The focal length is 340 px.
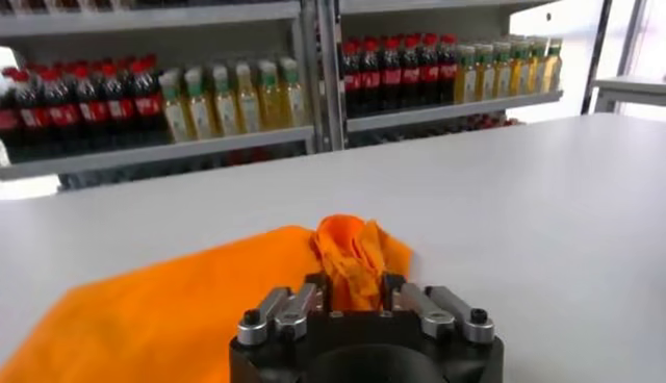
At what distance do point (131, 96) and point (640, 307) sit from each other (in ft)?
3.706

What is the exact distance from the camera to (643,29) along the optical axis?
2.027m

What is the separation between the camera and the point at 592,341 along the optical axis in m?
0.221

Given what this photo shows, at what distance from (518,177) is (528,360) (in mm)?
306

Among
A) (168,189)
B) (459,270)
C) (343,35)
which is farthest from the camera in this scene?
(343,35)

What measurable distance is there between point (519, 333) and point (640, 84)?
120.9 centimetres

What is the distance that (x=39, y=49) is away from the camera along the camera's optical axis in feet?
3.749

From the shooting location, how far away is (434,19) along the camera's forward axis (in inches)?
56.46

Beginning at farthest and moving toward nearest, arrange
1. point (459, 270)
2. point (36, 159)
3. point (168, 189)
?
1. point (36, 159)
2. point (168, 189)
3. point (459, 270)

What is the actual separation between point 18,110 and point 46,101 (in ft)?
0.247

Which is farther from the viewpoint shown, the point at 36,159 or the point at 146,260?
the point at 36,159

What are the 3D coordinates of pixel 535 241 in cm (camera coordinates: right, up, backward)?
(19.2, -4.3, -32.4)

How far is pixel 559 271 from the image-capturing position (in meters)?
0.284

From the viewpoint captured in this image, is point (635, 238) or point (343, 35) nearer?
point (635, 238)

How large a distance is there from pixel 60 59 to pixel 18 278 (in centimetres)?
118.2

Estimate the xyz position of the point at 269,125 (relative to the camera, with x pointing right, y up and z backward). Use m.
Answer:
(-0.204, 0.227, -1.091)

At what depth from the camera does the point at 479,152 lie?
0.555m

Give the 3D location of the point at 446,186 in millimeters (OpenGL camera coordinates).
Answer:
(148, 13, -447)

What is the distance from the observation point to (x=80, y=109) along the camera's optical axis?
3.086ft

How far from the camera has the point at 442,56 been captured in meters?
1.158

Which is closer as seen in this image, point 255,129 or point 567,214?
point 567,214

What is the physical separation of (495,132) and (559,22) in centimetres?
174.4

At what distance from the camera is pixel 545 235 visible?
1.088 feet
